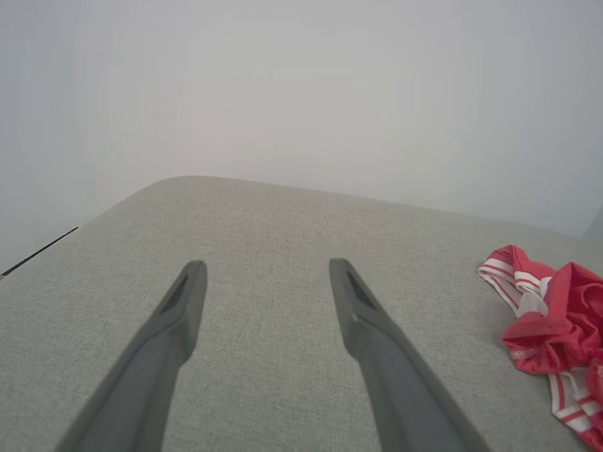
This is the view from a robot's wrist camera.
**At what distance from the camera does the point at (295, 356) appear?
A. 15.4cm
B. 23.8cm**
B. 23.8cm

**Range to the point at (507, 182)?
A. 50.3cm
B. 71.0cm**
B. 71.0cm

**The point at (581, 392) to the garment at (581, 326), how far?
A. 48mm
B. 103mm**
A. 48mm

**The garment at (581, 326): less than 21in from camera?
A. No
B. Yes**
B. Yes

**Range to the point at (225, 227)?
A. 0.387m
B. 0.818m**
A. 0.387m

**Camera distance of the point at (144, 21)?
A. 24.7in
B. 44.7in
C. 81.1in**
A. 24.7in

